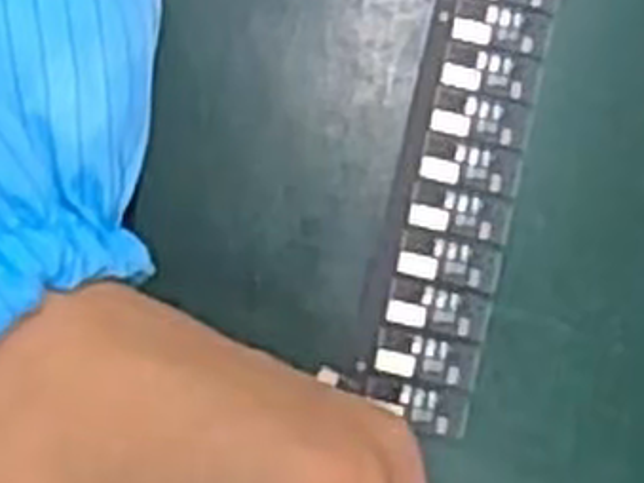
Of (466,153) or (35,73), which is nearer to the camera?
(35,73)

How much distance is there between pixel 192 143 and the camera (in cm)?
31.2

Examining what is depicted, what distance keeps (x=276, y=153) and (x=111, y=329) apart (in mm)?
78

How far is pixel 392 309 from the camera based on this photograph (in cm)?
30.3

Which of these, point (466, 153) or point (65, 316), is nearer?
point (65, 316)

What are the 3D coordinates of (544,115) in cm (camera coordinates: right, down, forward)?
(4.7, -2.7, 31.2)

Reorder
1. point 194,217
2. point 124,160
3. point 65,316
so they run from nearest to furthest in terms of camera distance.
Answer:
point 65,316 → point 124,160 → point 194,217

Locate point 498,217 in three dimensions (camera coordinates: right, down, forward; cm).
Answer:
(3.6, -0.5, 30.7)

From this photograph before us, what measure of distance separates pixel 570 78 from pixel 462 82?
2.3 cm

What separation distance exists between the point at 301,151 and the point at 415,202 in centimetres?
2.6

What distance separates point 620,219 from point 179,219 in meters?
0.092

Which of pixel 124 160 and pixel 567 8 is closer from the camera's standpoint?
pixel 124 160

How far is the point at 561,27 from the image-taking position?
1.033 ft

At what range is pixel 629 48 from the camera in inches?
12.42

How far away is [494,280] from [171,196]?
0.226ft

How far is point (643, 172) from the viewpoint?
311 millimetres

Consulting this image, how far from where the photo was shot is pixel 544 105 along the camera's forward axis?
31.2 centimetres

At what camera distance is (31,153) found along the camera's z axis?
0.259 meters

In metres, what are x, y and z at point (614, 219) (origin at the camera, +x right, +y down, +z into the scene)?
(0.061, -0.005, 0.310)

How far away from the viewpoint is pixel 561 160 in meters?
0.311

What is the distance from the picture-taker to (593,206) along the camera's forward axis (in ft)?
1.016

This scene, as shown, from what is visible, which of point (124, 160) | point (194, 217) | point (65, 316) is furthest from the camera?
point (194, 217)

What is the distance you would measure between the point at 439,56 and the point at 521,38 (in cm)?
1.8
